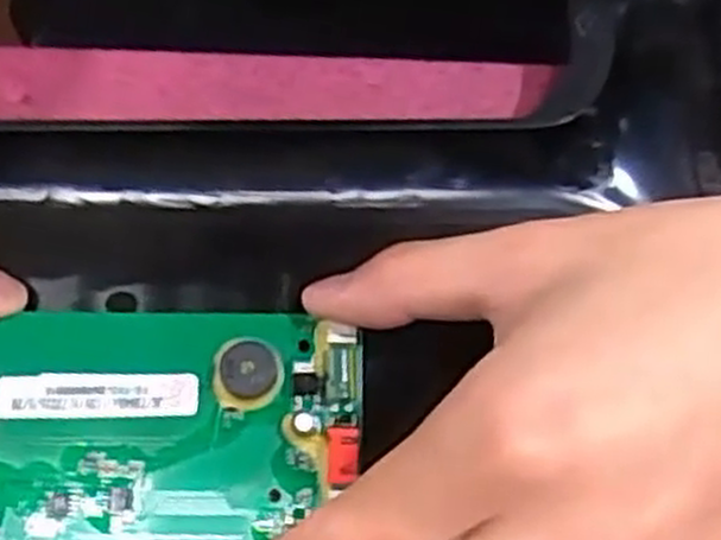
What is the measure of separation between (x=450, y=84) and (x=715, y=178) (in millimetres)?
77

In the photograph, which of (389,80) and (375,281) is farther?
(389,80)

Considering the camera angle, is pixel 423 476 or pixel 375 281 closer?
pixel 423 476

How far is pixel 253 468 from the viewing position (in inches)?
9.18

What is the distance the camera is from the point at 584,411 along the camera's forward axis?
17.0 centimetres

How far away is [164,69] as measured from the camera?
27.2 cm

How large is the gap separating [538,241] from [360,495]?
0.07 meters

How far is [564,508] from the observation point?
0.17m

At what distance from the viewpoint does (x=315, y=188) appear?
10.17 inches

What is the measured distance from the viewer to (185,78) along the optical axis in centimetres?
27.1

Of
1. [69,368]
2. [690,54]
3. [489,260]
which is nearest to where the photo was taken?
[489,260]

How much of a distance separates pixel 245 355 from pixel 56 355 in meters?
0.05

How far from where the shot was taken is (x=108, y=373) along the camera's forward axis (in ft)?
0.78

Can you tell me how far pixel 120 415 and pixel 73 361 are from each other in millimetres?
18

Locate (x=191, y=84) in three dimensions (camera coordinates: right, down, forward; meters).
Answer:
(-0.048, -0.053, 0.271)

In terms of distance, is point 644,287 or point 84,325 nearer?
point 644,287

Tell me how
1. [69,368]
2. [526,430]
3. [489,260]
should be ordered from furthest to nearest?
[69,368] > [489,260] > [526,430]

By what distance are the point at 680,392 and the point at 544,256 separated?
46 mm

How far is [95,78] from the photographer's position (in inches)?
10.66

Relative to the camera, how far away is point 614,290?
0.19 meters

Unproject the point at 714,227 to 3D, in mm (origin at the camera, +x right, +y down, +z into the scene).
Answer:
(69, -8, 189)

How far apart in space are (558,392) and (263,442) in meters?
0.09

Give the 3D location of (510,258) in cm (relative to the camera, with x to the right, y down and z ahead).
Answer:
(3.3, -0.3, 20.9)
